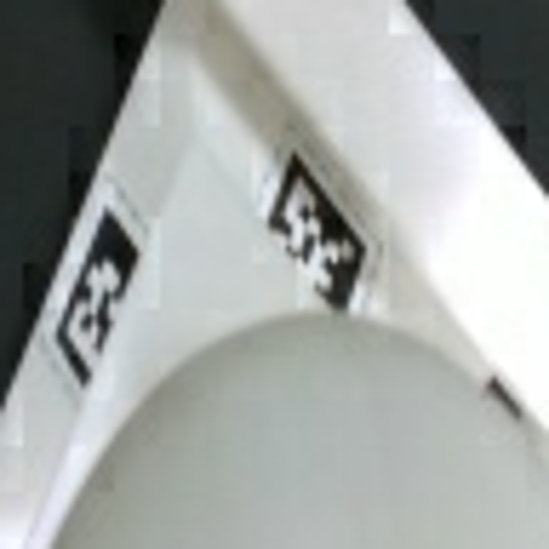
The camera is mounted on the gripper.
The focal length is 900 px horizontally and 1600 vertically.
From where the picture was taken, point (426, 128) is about 178 mm away.
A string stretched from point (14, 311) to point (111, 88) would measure 36 mm.
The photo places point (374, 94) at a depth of 177 mm.
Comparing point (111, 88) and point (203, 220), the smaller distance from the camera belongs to point (203, 220).
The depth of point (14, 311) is 204 mm.
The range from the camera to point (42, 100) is 202 mm.
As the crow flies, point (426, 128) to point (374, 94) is 11 mm.
